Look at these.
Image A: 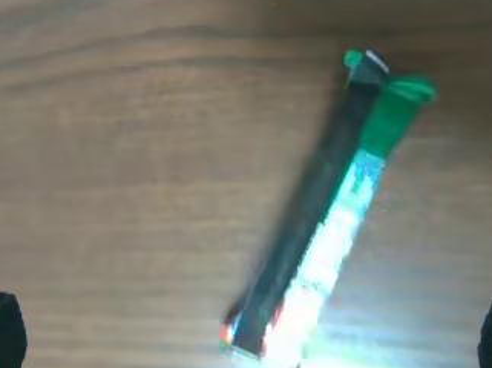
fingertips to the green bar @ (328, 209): 4.9 inches
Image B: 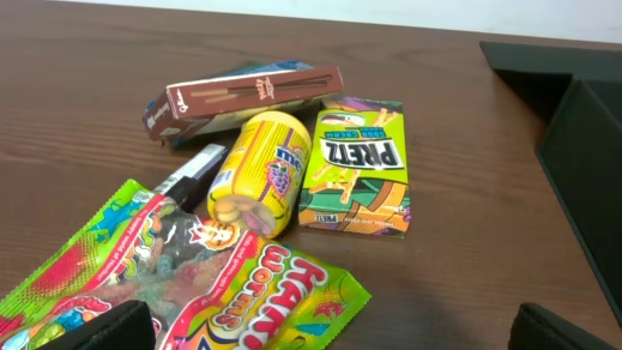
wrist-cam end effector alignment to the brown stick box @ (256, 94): left 2.1 inches, up 0.2 inches
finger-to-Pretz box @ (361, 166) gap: 8.3 inches
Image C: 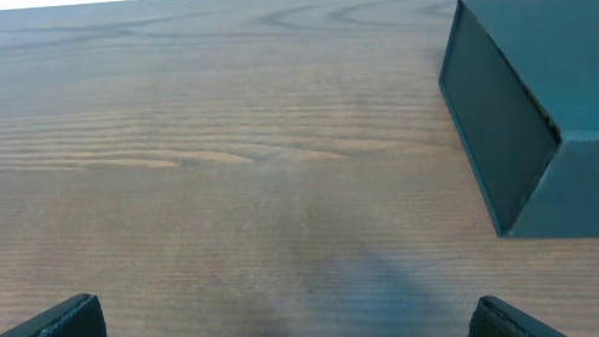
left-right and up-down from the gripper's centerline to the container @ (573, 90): right 6.1 inches, up 0.8 inches
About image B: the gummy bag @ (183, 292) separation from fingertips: 6.1 inches
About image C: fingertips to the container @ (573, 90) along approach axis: 5.5 inches
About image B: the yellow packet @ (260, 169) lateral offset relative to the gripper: left 1.7 inches
